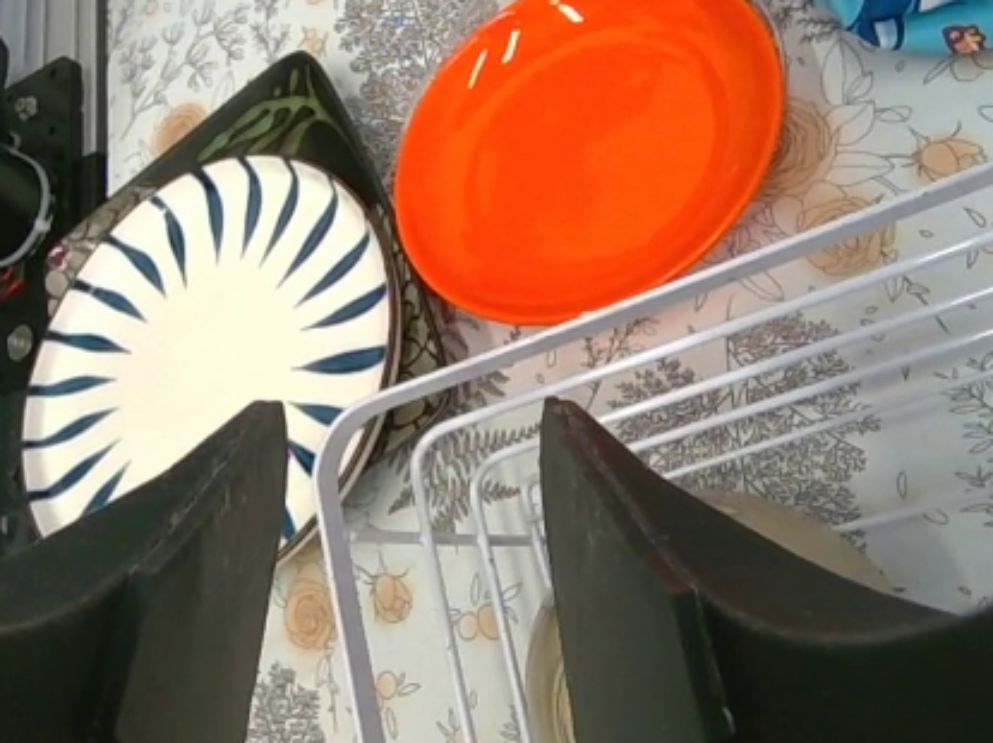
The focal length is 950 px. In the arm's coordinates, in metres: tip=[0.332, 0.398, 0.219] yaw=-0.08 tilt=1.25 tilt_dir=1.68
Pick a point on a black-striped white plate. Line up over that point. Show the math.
Black-striped white plate: pixel (241, 291)
Where the gripper would land: (713, 527)
Offset right in the image: about -0.192 m
Offset up in the image: about 0.110 m
Image right, in the arm's axes = (cos(yaw), sin(yaw)) = (cos(-0.08), sin(-0.08)) = (0.997, -0.080)
Image up, in the arm's axes = (-sin(yaw), cos(yaw)) = (0.080, 0.997)
Move = offset right * image right + offset up * image up = -0.192 * (0.997, -0.080) + 0.110 * (0.080, 0.997) = (-0.183, 0.125) m
New position = tip + move = (0.332, 0.398) + (-0.183, 0.125) = (0.149, 0.523) m
Distance to move = sqrt((-0.183)^2 + 0.125^2) = 0.222 m
Lined up to begin with (within 0.02 m)? 0.222 >= 0.02, so no
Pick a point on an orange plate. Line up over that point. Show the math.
Orange plate: pixel (593, 140)
Where the gripper would land: (713, 527)
Offset right in the image: about -0.028 m
Offset up in the image: about 0.143 m
Image right, in the arm's axes = (cos(yaw), sin(yaw)) = (cos(-0.08), sin(-0.08)) = (0.997, -0.080)
Image up, in the arm's axes = (-sin(yaw), cos(yaw)) = (0.080, 0.997)
Move = offset right * image right + offset up * image up = -0.028 * (0.997, -0.080) + 0.143 * (0.080, 0.997) = (-0.016, 0.145) m
New position = tip + move = (0.332, 0.398) + (-0.016, 0.145) = (0.316, 0.543) m
Distance to move = sqrt((-0.016)^2 + 0.145^2) = 0.146 m
Lined up to begin with (within 0.02 m)? 0.146 >= 0.02, so no
